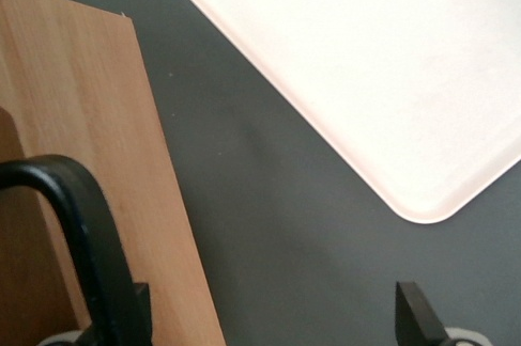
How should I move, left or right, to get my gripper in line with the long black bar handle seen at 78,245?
Left, I think.

